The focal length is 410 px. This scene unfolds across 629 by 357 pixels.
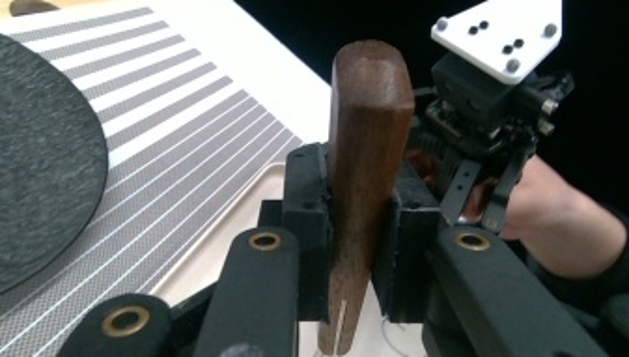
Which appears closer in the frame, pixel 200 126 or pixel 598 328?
pixel 598 328

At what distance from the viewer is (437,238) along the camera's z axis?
7.7cm

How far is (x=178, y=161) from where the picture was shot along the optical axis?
0.322 metres

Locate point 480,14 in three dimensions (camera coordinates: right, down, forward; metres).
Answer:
(0.086, -0.085, 0.211)

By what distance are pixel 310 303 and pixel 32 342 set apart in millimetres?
188

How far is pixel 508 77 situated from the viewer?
0.632 feet

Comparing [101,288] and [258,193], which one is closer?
[101,288]

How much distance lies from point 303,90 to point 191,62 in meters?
0.144

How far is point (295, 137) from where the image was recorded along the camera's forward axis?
1.420 feet

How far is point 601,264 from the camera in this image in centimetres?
32.4

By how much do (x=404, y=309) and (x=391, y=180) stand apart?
1.13 inches

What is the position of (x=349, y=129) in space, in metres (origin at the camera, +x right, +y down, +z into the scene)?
(0.006, -0.009, 0.074)

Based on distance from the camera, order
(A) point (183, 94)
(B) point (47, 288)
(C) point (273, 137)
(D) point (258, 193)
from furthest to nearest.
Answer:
(C) point (273, 137) → (A) point (183, 94) → (D) point (258, 193) → (B) point (47, 288)

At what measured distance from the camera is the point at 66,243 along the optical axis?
213 millimetres

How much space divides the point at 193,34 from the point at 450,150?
328 millimetres

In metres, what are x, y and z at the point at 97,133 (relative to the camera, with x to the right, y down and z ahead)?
(-0.145, -0.030, 0.265)

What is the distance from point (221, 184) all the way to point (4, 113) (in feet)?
0.507

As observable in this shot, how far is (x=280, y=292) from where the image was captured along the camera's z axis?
61 mm

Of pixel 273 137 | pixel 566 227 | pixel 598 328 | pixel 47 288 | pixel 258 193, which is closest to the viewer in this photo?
pixel 598 328

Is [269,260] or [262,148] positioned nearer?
[269,260]

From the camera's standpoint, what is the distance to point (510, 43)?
0.201 metres

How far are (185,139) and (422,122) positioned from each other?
20.0 cm

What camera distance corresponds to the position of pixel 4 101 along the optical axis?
25.1 centimetres
